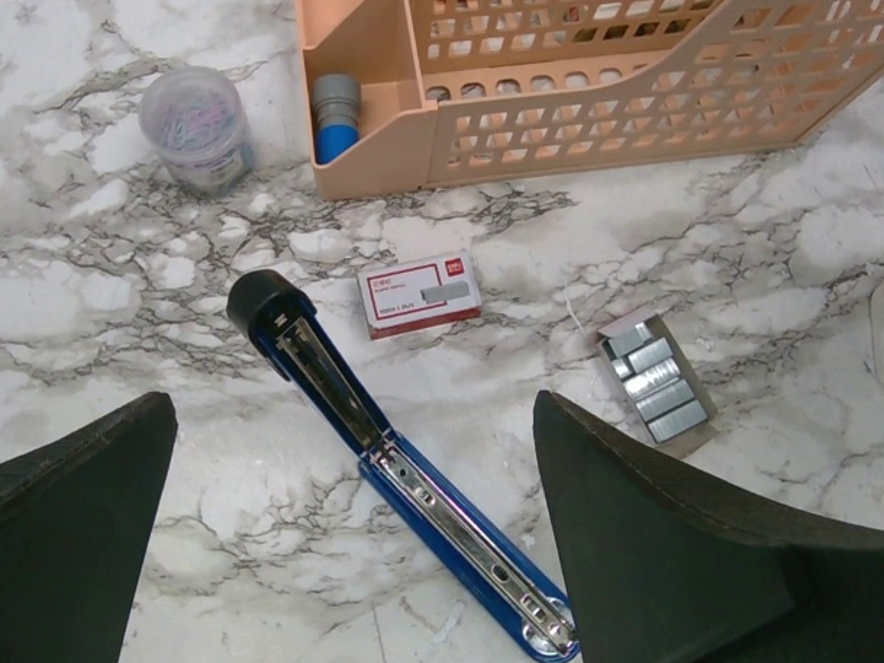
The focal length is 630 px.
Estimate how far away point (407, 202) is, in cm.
40.2
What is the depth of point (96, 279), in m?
0.39
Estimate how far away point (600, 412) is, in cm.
36.9
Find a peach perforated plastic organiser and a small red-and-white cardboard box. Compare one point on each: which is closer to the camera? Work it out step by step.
Peach perforated plastic organiser: at (532, 73), depth ≈ 42.0 cm
Small red-and-white cardboard box: at (420, 293), depth ≈ 37.0 cm
Comparison: 37.0 < 42.0
Closer: small red-and-white cardboard box
